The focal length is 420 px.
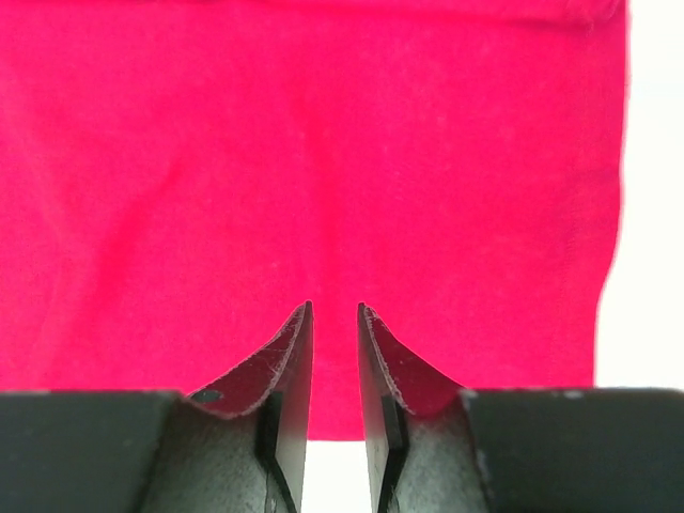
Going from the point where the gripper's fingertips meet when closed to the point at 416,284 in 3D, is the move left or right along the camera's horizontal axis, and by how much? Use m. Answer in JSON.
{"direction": "right", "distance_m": 0.041}

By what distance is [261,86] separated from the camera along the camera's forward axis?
210 millimetres

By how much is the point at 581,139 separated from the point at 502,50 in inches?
2.24

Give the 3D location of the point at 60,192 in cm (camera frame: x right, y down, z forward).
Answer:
(-15.2, -3.5, 22.6)

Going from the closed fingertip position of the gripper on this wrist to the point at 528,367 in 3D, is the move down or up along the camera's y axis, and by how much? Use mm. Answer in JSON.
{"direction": "down", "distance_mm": 35}

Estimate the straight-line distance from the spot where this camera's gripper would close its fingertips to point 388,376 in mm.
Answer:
66

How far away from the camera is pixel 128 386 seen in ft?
0.77

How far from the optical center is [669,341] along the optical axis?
0.21 metres

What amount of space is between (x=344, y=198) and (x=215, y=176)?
6.8 centimetres

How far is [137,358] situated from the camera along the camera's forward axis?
0.23m

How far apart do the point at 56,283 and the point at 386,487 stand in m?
0.23

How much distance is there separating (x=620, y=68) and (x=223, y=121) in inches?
7.63

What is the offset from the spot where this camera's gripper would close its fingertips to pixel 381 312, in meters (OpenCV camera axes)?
(0.023, 0.008, 0.068)

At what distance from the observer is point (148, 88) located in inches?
8.48

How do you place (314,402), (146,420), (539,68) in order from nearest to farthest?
(146,420), (539,68), (314,402)

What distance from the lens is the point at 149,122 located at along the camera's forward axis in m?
0.22

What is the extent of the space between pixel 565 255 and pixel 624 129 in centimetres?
6.6

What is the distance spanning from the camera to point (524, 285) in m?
0.21

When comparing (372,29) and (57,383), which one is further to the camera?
(57,383)

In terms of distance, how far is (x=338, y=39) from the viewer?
204mm

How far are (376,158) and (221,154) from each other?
3.14 inches

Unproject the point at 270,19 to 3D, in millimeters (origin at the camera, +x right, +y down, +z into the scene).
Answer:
(-34, -118, 206)

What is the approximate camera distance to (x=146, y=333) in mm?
229

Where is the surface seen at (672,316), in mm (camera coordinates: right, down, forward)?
(166, 30, 206)

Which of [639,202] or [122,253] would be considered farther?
[122,253]

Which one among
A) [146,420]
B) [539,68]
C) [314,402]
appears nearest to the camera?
[146,420]

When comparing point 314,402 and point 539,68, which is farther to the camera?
point 314,402
